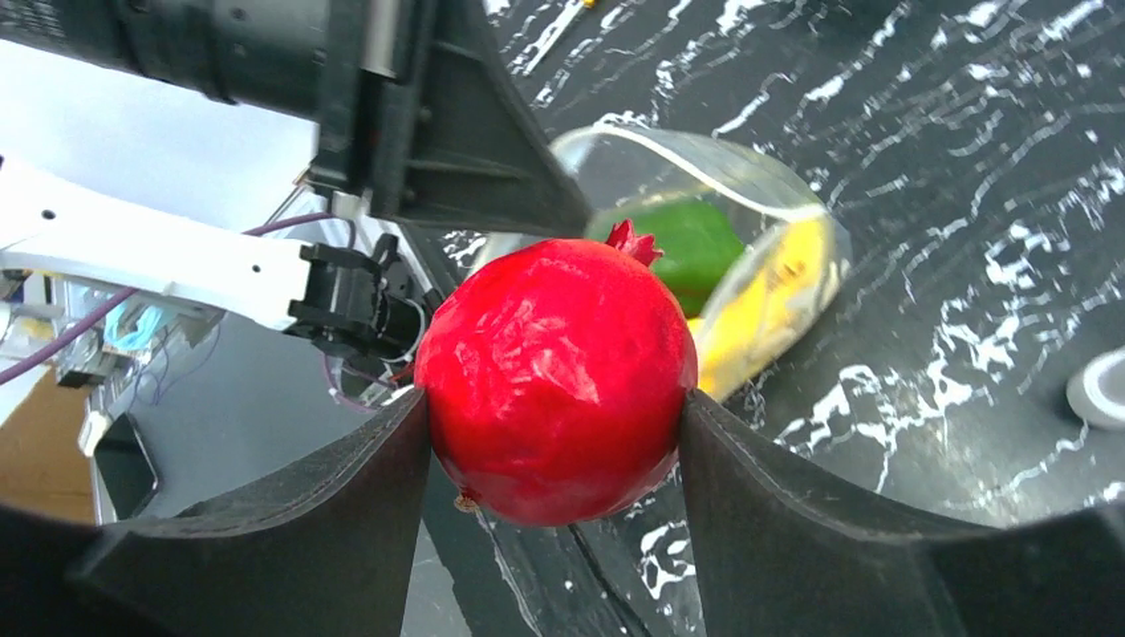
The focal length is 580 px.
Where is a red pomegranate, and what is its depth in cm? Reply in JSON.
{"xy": [557, 378], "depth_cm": 12.4}
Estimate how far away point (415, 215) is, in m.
0.209
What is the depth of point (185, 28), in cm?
16.3
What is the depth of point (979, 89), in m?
0.400
